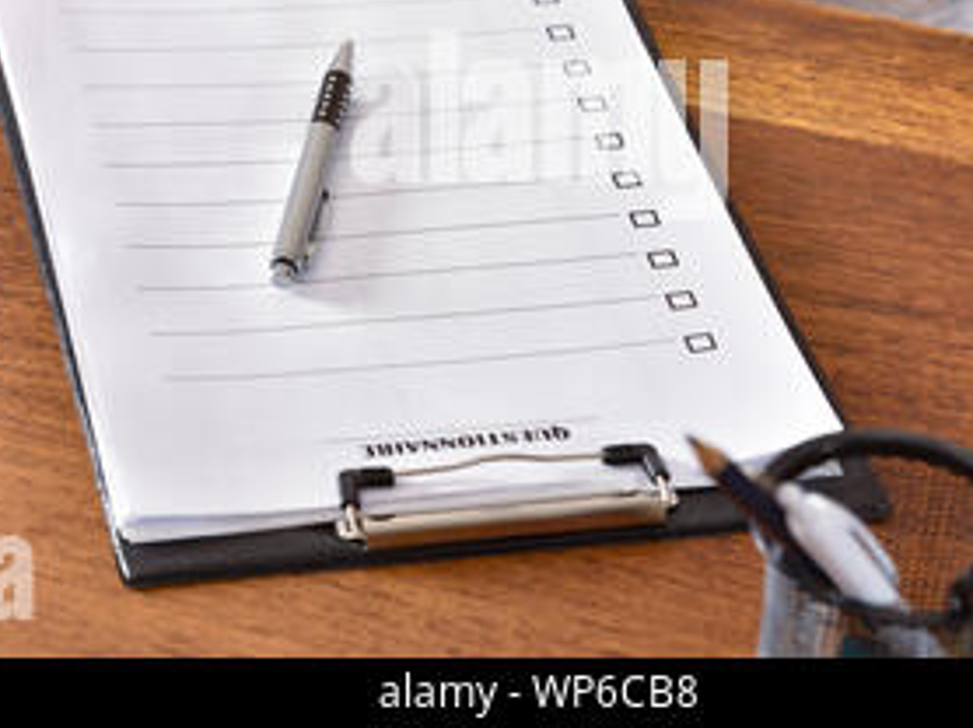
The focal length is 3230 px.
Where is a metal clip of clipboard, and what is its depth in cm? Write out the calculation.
Location: (509, 512)
Endpoints: (337, 523), (673, 491)
Apparent span = √((673 − 337)² + (523 − 491)²) = 338 px
Physical span ≈ 9.8 cm
Distance from the camera = focal length × physical span ÷ apparent span = 3230 × 9.8 ÷ 338 = 93.7 cm
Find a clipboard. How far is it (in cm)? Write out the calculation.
Location: (421, 530)
Endpoints: (71, 376), (876, 516)
Apparent span = √((876 − 71)² + (516 − 376)²) = 817 px
Physical span ≈ 23.5 cm
Distance from the camera = focal length × physical span ÷ apparent span = 3230 × 23.5 ÷ 817 = 92.9 cm
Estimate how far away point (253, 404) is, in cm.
95.8
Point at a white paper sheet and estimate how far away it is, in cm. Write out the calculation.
Location: (425, 225)
Endpoints: (12, 99), (810, 372)
Apparent span = √((810 − 12)² + (372 − 99)²) = 843 px
Physical span ≈ 27.2 cm
Distance from the camera = focal length × physical span ÷ apparent span = 3230 × 27.2 ÷ 843 = 104.2 cm
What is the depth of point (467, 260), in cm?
102.7
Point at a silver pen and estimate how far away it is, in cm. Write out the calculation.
Location: (313, 173)
Endpoints: (281, 281), (348, 40)
Apparent span = √((348 − 281)² + (281 − 40)²) = 250 px
Physical span ≈ 8.0 cm
Distance from the camera = focal length × physical span ÷ apparent span = 3230 × 8.0 ÷ 250 = 103.4 cm
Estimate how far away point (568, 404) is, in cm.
97.4
